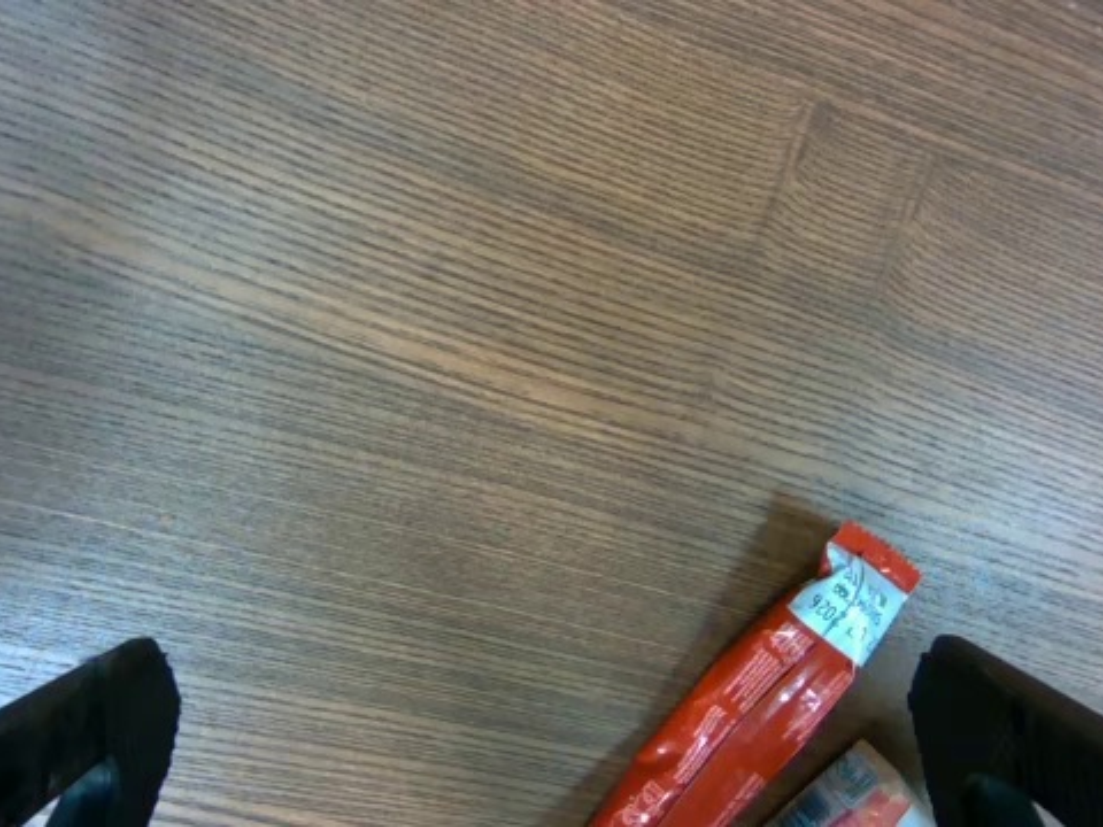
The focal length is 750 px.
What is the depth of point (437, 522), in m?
0.190
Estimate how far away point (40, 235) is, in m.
0.168
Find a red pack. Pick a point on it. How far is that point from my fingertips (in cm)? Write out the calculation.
Where the fingertips would meet: at (543, 679), depth ~ 9.5 cm
Red pack: at (734, 733), depth ~ 19.8 cm
Forward = object depth - fingertip depth = 19.8 - 9.5 = 10.3 cm
Right of the fingertips ~ 5.0 cm
Down from the fingertips ~ 5.1 cm
Distance = sqrt(forward**2 + right**2 + down**2) = sqrt(10.3**2 + 5.0**2 + 5.1**2) = 12.5 cm
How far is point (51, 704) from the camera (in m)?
0.074
